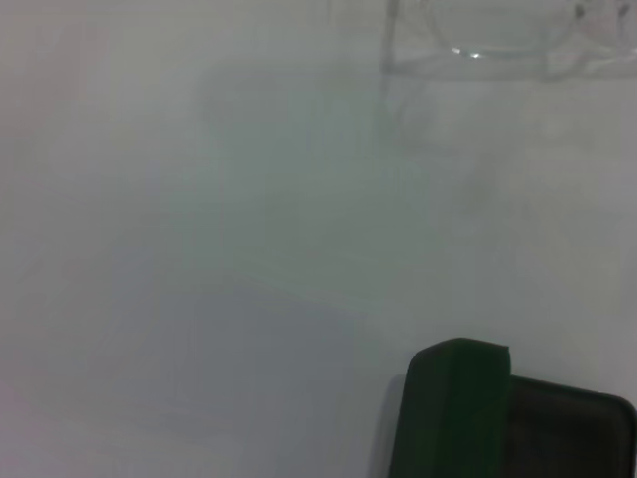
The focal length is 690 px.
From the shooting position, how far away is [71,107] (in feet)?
1.151

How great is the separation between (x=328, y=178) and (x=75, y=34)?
0.164m

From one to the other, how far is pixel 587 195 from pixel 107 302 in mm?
211

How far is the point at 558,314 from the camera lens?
0.276 metres

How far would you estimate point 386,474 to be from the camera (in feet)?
0.884

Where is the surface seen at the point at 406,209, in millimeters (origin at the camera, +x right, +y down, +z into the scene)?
(38, -13, 301)

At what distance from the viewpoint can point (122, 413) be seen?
0.965ft

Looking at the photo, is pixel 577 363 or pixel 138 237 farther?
pixel 138 237

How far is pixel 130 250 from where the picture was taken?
31.8cm

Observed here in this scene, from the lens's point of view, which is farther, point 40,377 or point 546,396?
point 40,377

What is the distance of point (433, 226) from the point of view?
296mm

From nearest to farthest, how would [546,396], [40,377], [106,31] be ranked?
[546,396], [40,377], [106,31]

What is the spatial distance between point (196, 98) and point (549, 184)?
0.169 metres

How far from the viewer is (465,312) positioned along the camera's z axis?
0.282 metres

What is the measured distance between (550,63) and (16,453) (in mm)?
286

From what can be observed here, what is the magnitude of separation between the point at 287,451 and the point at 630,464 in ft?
0.411

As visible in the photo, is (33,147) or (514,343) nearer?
(514,343)

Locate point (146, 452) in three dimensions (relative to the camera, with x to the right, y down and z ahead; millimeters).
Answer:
(-71, 88, 287)

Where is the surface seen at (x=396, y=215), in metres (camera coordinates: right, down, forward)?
(0.034, -0.010, 0.301)

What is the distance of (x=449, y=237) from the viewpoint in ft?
0.962

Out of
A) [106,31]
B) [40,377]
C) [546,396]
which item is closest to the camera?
[546,396]

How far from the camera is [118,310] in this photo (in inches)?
12.19

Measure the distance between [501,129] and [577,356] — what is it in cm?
10.1
